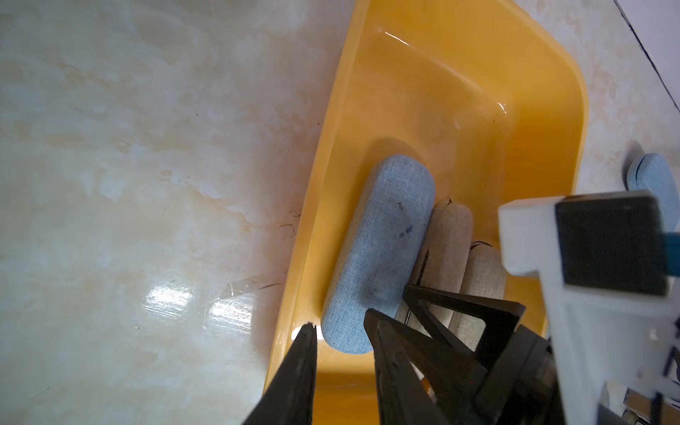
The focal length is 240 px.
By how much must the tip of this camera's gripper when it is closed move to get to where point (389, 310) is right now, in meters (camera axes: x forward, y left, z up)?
(0.099, -0.039, -0.030)

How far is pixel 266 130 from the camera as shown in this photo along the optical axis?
0.183m

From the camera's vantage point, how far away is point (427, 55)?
22.8cm

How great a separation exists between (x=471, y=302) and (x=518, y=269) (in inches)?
2.80

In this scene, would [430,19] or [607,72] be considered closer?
[430,19]

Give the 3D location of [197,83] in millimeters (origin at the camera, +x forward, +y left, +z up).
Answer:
(164, 100, 79)

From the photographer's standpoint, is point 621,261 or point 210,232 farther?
point 210,232

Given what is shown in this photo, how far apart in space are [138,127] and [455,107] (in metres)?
0.271

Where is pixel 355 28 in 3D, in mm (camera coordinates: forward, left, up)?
(132, -8, 92)

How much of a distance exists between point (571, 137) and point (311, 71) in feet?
0.816

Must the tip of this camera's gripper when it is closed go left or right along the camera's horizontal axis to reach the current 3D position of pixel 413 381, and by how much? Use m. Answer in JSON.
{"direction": "right", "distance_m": 0.020}

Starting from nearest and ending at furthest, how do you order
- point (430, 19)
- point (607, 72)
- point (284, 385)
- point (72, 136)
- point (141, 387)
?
point (284, 385) < point (72, 136) < point (141, 387) < point (430, 19) < point (607, 72)

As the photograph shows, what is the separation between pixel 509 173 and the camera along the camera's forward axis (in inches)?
10.44

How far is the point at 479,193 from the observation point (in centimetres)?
26.4

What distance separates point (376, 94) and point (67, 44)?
207 millimetres

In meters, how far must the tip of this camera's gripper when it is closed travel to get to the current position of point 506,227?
0.085

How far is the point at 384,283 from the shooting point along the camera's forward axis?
7.48 inches

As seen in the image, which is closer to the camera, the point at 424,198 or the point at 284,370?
the point at 284,370

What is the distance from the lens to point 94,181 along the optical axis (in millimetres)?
149

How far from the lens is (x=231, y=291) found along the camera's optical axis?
183 millimetres

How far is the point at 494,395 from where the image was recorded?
0.333 ft

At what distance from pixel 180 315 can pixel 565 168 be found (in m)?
0.350

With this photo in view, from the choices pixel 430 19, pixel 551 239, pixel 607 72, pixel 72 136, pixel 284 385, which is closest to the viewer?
pixel 284 385

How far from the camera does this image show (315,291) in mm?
204

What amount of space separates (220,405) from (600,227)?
0.254 metres

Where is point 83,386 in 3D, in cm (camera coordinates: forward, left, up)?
(15.4, 16.8, -11.0)

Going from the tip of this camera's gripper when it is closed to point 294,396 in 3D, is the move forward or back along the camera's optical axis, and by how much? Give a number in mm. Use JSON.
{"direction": "back", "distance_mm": 33}
